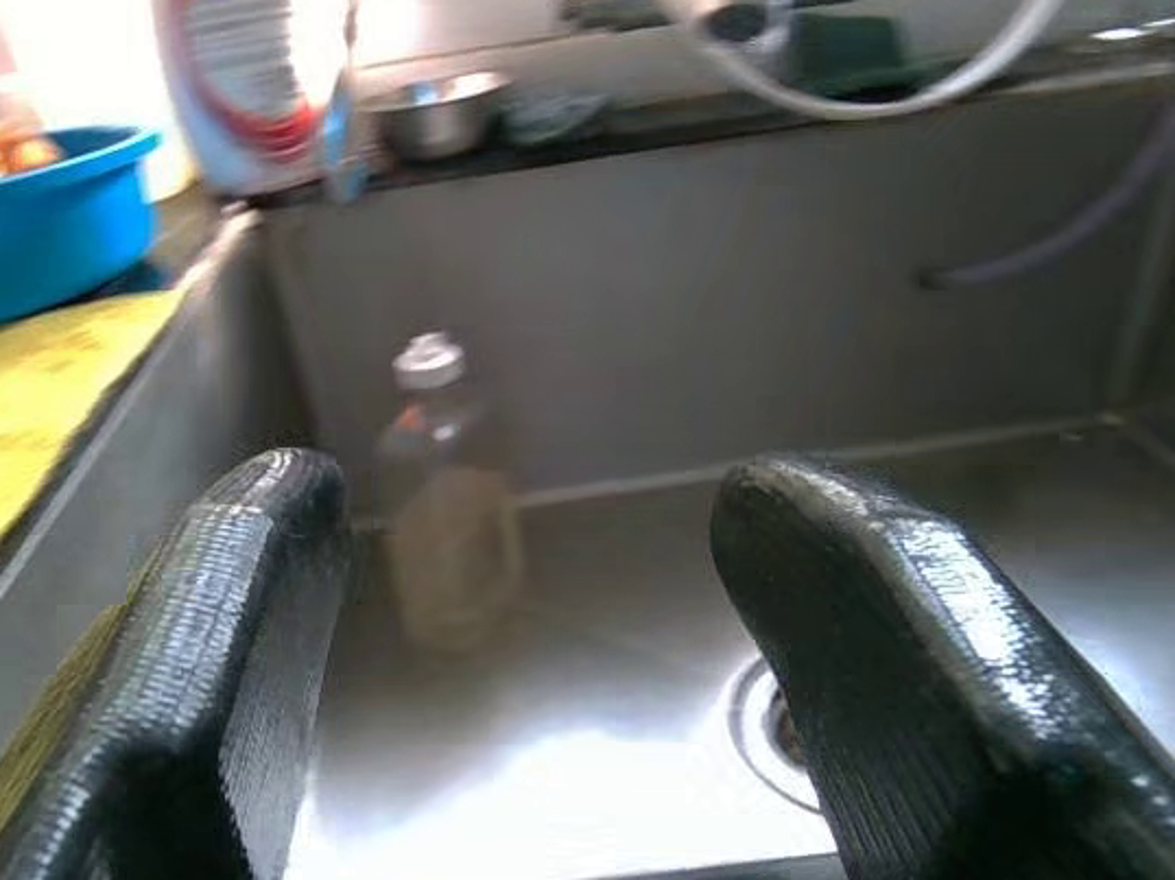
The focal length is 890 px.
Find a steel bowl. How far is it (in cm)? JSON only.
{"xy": [429, 119], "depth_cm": 47.0}
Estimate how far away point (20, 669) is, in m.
0.20
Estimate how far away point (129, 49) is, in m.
0.46
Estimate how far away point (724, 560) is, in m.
0.10
